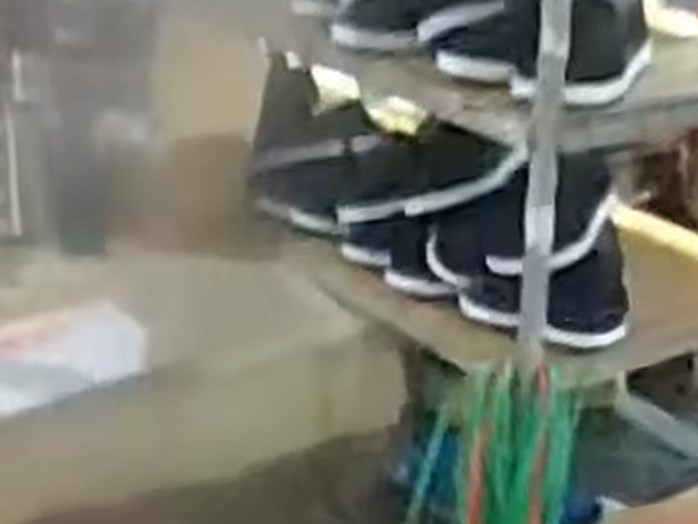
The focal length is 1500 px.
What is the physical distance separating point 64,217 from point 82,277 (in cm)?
33.0

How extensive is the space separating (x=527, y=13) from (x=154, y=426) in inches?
29.73

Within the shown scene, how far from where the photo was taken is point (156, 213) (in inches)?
91.38

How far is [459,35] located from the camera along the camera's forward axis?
1.829 m

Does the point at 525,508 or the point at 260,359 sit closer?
the point at 525,508

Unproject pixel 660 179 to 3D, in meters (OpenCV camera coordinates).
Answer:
(0.594, -0.158, 2.857)

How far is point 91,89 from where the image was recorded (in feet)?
7.555

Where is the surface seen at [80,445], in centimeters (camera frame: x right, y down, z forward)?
(-36.0, 24.6, 200.7)

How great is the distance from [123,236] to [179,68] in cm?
28.1

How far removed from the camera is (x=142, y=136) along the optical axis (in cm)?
232.2

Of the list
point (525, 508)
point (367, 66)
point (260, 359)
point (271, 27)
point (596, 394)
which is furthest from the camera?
point (271, 27)

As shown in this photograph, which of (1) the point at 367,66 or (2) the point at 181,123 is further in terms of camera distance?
(2) the point at 181,123

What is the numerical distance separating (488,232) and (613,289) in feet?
0.778

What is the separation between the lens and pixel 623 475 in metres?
2.275

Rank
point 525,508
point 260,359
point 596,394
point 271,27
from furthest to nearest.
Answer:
point 271,27
point 596,394
point 260,359
point 525,508

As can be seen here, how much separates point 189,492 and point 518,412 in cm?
55.7

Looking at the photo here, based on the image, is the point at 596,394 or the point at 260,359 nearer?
the point at 260,359

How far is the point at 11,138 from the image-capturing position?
2.269 m

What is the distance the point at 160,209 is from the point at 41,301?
0.424 metres

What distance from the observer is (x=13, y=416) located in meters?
1.771

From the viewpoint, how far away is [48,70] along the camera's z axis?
225.6cm

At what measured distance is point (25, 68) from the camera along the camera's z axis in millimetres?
2265

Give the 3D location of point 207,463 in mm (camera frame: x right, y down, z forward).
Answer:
(-199, 284, 2102)
